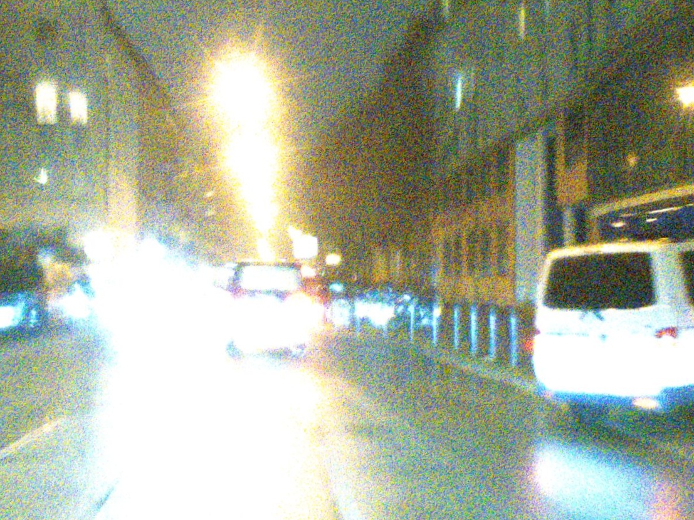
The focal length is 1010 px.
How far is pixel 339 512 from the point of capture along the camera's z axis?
691 centimetres

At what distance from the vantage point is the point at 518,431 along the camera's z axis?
10909mm

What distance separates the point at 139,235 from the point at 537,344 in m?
60.8

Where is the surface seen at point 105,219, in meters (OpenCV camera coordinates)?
(-12.34, -1.97, 50.99)

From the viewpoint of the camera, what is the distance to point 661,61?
84.8 feet

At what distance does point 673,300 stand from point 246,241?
26.8 metres

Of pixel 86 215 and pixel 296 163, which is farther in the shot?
pixel 86 215

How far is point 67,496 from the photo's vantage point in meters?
6.99

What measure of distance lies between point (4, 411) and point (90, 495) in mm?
5034

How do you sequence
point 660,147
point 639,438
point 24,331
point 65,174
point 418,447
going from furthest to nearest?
1. point 65,174
2. point 660,147
3. point 24,331
4. point 639,438
5. point 418,447

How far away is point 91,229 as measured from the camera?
50.6m

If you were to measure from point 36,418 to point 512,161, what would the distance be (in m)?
36.0

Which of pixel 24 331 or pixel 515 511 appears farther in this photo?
pixel 24 331

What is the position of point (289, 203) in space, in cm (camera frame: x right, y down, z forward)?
(-204, -192, 3610)

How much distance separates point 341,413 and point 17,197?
41416mm

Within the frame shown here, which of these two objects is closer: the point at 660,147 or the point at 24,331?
the point at 24,331

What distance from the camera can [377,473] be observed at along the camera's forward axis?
8249mm

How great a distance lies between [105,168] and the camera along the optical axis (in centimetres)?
5236

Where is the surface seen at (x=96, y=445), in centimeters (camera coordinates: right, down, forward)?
(-240, 169, 954)

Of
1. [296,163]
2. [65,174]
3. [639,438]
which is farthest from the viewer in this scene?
[65,174]

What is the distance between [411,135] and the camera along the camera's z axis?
145 feet

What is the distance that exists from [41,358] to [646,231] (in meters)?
12.5

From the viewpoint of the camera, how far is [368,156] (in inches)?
1791
